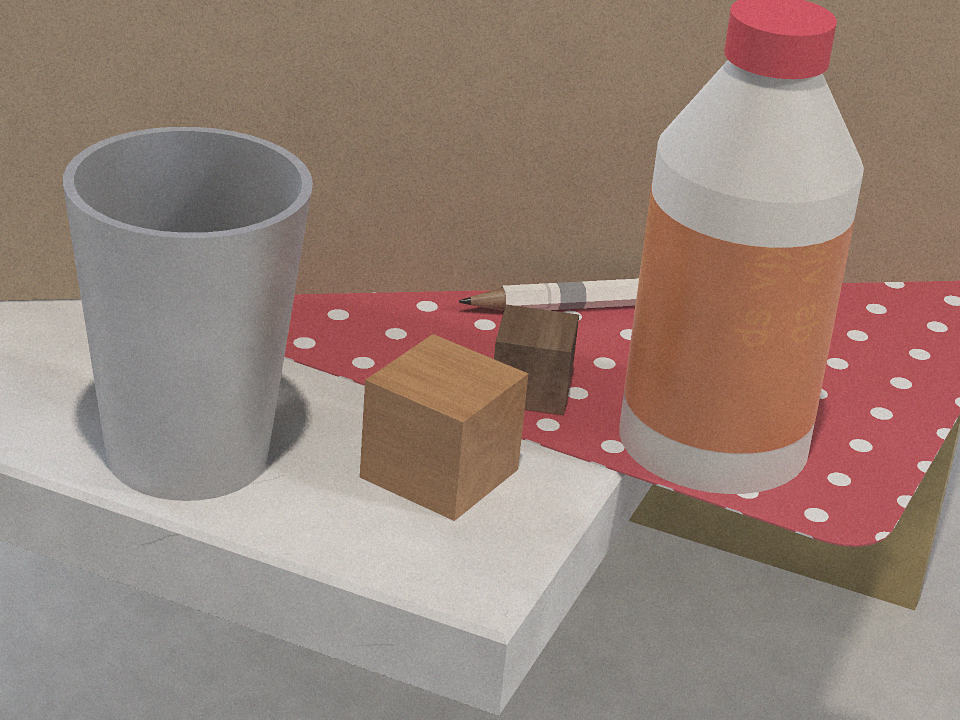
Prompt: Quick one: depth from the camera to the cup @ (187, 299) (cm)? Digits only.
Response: 55.4

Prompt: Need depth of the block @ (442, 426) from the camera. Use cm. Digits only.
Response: 58.8

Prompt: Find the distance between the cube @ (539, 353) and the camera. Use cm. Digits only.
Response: 64.3

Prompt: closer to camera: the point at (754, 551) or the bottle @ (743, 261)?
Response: bottle @ (743, 261)

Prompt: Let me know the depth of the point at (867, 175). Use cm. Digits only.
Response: 72.2

